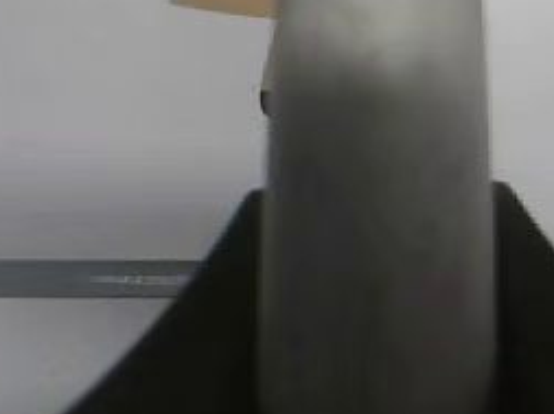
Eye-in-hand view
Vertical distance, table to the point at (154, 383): 6.3 inches
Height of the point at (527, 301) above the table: 5.8 inches
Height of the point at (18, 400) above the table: 0.0 inches
